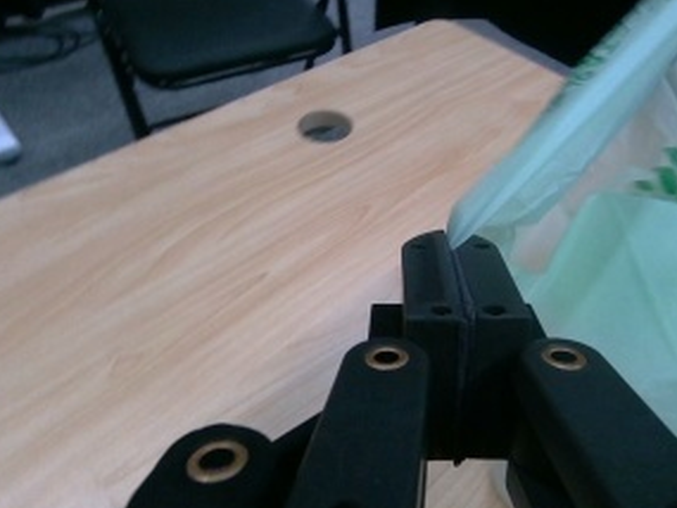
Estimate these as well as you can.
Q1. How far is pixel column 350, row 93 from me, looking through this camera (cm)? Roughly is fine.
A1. Approx. 51 cm

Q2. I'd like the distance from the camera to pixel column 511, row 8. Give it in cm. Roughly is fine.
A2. Approx. 142 cm

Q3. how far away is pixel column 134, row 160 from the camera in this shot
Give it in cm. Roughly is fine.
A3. Approx. 45 cm

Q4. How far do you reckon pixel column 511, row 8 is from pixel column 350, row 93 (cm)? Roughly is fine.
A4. Approx. 116 cm

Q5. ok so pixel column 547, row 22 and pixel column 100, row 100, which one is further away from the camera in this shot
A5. Pixel column 100, row 100

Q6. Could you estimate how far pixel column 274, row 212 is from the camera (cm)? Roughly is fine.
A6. Approx. 40 cm

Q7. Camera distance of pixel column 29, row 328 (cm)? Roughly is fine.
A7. Approx. 34 cm

